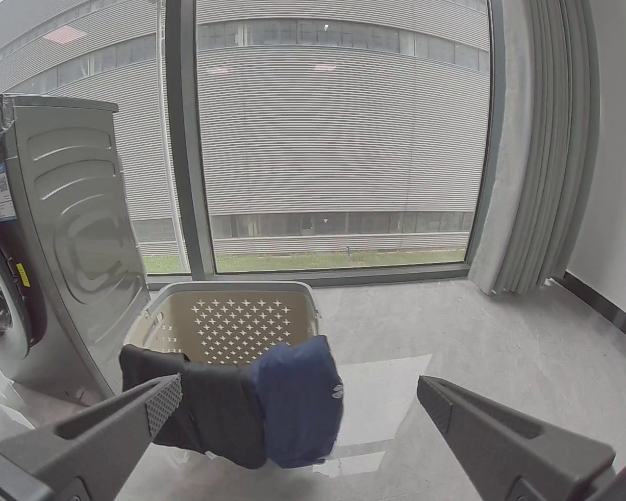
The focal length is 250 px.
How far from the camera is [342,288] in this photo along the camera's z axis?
1.25 m

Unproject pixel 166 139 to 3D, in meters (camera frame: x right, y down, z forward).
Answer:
(-0.623, -0.482, 0.942)

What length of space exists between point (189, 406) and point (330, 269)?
1.01m

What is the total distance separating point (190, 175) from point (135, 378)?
778 millimetres

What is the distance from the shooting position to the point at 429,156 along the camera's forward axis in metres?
1.16

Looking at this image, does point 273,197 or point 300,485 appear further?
point 273,197

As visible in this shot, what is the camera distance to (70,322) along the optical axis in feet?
1.36

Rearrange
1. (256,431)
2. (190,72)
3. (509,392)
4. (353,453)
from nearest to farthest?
(256,431)
(353,453)
(509,392)
(190,72)

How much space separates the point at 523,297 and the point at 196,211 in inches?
66.12

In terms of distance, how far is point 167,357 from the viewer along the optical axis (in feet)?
1.24

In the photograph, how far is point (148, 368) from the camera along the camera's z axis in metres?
0.36

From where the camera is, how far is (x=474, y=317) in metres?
1.03

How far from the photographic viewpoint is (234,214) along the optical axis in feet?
3.74

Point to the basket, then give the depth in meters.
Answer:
[233,319], 0.640 meters

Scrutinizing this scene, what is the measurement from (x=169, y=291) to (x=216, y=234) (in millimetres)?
630

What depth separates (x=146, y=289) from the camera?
2.531 ft

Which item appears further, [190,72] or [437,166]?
[437,166]

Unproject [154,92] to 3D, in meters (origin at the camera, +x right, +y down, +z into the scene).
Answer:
(-0.659, -0.675, 0.848)
